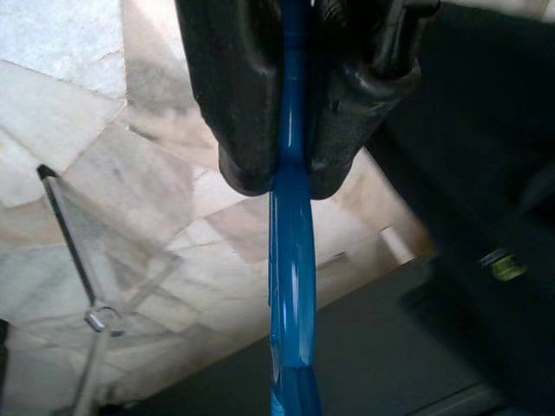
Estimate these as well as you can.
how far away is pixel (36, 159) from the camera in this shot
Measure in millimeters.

743 mm

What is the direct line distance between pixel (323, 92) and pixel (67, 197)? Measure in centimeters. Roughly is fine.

90 cm

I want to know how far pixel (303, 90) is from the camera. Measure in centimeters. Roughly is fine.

7 cm

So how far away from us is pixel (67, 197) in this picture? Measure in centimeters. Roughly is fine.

81 cm

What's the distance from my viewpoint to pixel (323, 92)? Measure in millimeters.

62 mm

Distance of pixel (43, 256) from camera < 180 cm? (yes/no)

Yes

